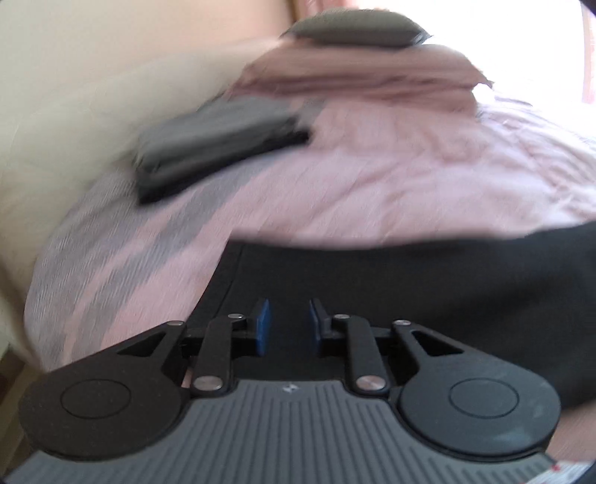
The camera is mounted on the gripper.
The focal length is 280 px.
> Give the depth of the surface at (x=61, y=209) relative to the camera.
18 inches
> For this image, determine the depth of the surface at (x=418, y=275).
7 inches
> At what distance from the camera does the surface at (x=204, y=113) appear?
21 inches
> What's the camera depth reading for the surface at (x=170, y=199)?
15 inches
> If I'm looking through this camera, how far away is the surface at (x=270, y=204)?
13 inches
> Looking at this photo, would you say the surface at (x=53, y=170) is nearer to the camera than the surface at (x=113, y=310)? Reply YES or NO.
NO
